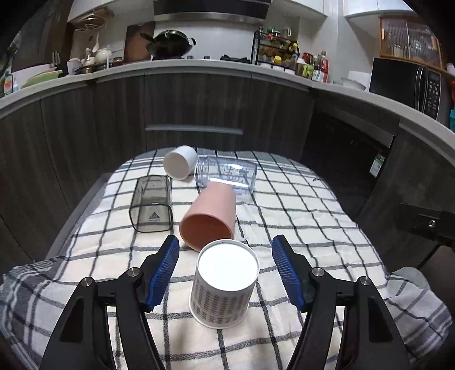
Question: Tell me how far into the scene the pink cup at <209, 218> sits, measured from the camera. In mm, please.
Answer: 217

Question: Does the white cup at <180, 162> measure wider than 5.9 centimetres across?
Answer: Yes.

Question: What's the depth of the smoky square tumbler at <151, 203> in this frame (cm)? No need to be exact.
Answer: 30

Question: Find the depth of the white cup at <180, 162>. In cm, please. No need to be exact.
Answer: 37

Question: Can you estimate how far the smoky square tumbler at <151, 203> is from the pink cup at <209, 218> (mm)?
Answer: 141

